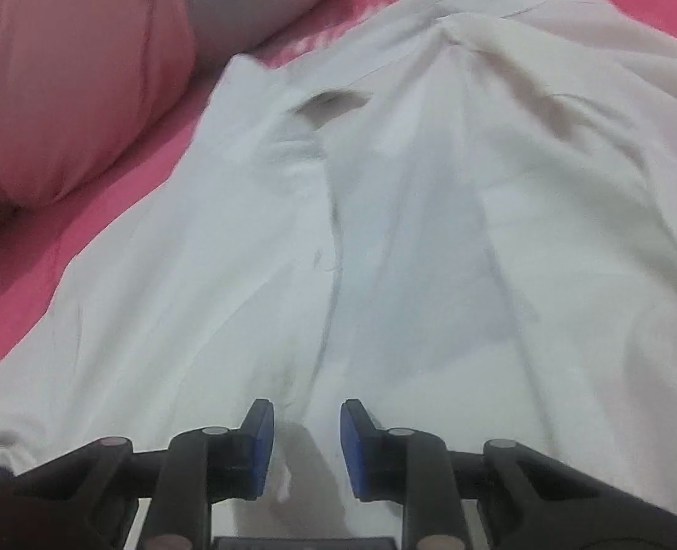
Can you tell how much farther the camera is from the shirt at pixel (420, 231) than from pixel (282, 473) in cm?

Just about 4.4 centimetres.

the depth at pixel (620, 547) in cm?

Pixel (620, 547) sits about 4.9 centimetres away.

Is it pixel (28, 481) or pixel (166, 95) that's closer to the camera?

Going with pixel (28, 481).

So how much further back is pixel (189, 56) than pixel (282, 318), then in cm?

My estimate is 14.4 centimetres.

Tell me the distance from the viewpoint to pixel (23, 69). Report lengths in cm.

Roughly 25.1 centimetres from the viewpoint.

